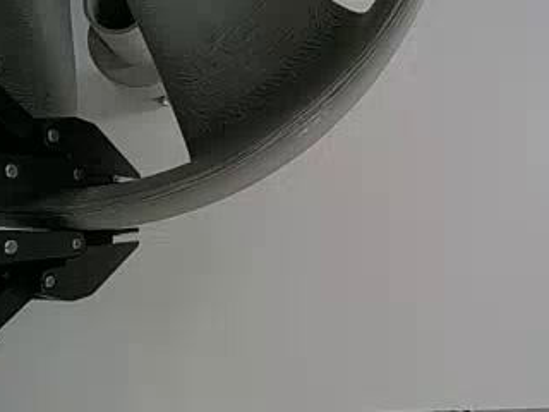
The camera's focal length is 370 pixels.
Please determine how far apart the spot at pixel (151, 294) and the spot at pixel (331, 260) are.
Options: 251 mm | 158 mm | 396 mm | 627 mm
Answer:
158 mm
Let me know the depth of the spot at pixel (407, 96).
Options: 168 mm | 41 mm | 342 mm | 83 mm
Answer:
342 mm
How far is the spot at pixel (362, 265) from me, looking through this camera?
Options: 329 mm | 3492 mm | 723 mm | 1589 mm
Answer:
329 mm
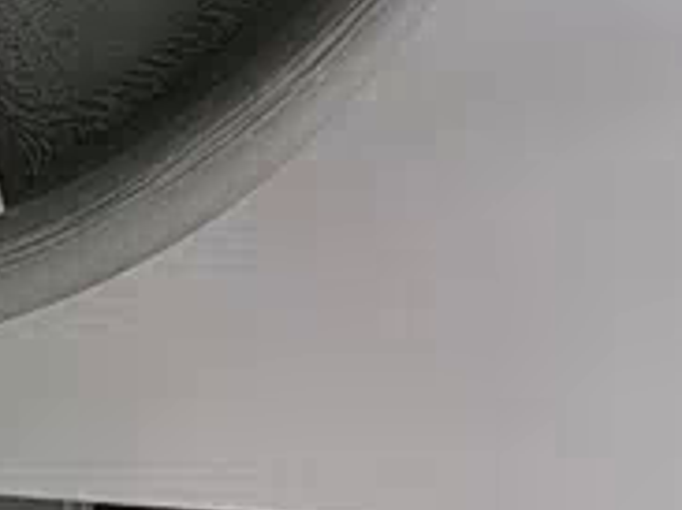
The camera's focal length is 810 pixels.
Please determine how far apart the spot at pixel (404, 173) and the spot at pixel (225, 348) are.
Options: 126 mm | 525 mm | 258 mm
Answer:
126 mm
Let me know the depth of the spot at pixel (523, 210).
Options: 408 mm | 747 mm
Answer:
408 mm
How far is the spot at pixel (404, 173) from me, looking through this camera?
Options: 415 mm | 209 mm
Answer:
415 mm
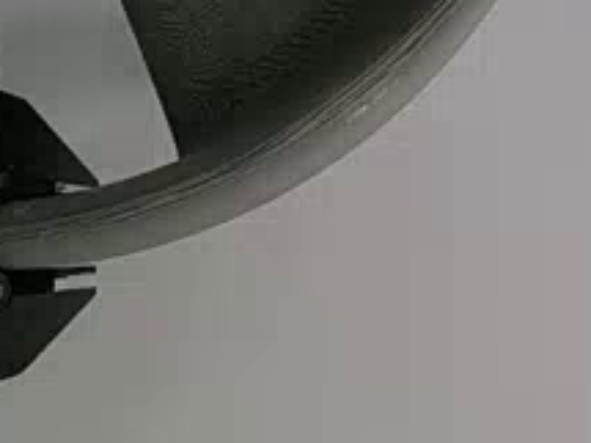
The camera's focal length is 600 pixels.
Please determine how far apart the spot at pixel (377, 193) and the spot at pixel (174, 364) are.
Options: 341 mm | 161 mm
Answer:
161 mm
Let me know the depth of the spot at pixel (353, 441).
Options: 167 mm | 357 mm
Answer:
357 mm
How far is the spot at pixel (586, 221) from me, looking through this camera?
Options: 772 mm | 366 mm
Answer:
366 mm
